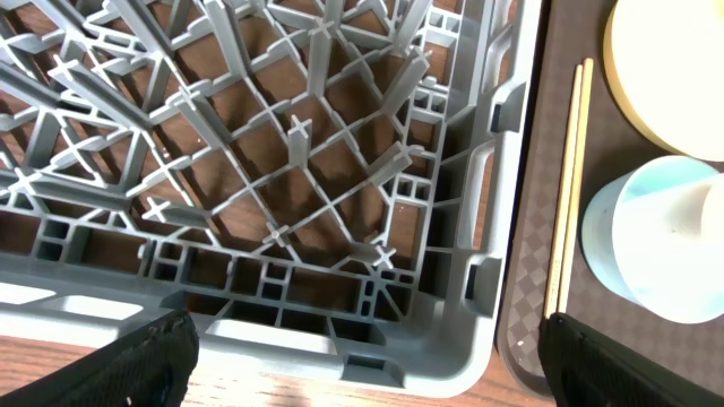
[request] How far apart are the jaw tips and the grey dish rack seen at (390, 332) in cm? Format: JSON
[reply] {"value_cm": 14.1}
